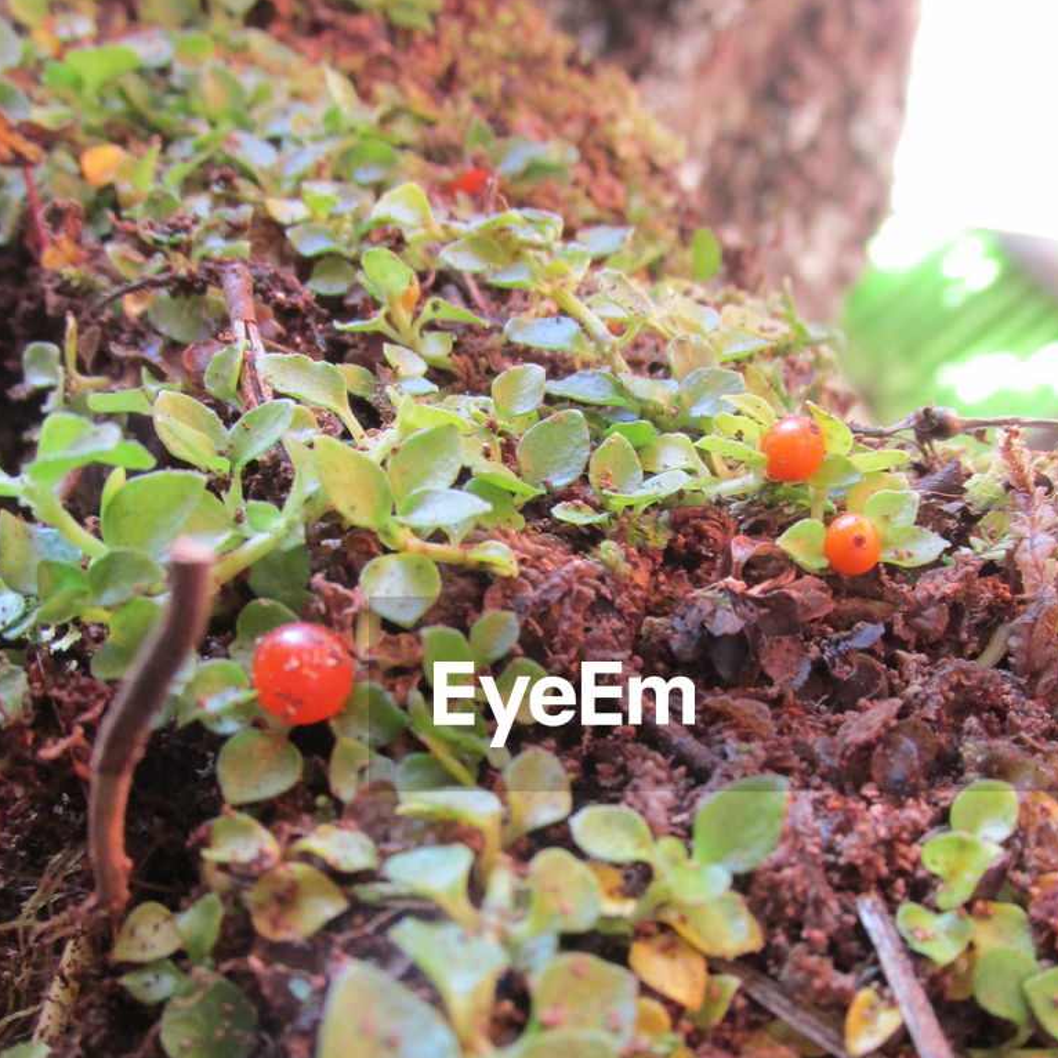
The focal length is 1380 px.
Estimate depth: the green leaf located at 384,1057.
5.3 centimeters
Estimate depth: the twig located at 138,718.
6.1 centimeters
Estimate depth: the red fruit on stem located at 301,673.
6.6 centimeters
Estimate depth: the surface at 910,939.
6.5 centimeters
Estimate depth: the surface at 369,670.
7.1 centimeters
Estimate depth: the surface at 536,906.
5.9 centimeters
